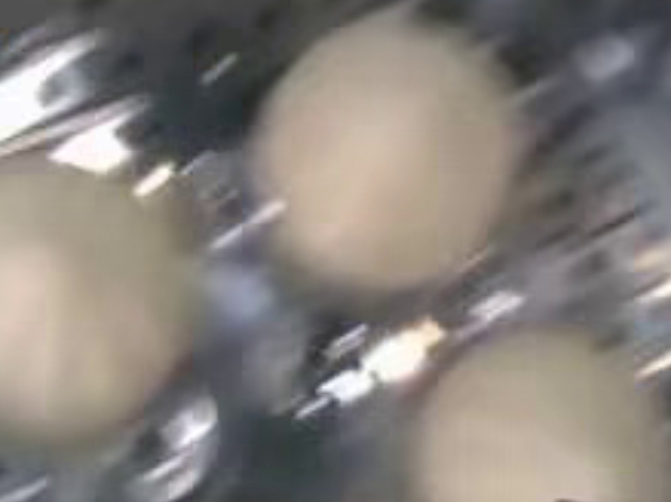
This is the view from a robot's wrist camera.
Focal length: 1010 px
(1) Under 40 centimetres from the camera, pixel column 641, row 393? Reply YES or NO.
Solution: YES
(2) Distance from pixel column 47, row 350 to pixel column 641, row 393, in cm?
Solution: approximately 16.0 centimetres
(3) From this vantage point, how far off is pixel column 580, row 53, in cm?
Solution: approximately 32.9 centimetres
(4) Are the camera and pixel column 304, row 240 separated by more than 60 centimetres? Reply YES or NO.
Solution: NO
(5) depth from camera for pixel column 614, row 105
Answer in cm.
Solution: approximately 32.8 centimetres
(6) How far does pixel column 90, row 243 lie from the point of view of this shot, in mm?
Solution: approximately 246 millimetres
